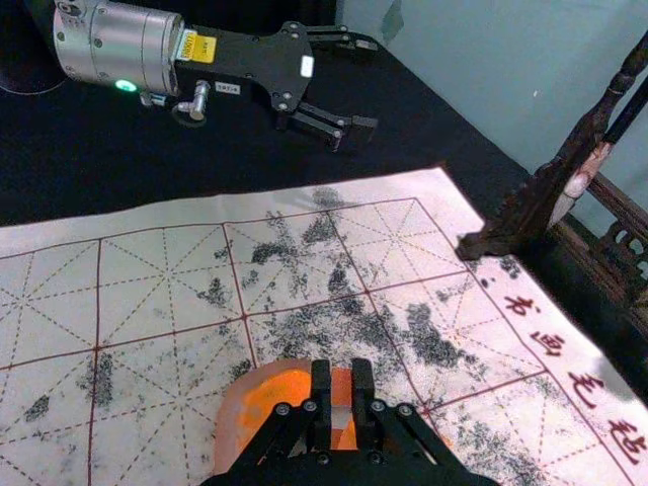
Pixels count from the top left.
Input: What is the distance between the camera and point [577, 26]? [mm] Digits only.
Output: 388
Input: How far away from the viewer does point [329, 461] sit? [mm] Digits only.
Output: 99
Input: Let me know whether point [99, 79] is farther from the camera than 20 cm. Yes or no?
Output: yes
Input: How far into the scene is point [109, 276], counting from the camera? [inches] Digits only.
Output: 11.9
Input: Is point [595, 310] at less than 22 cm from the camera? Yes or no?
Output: no
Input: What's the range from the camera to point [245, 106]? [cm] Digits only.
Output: 50.2
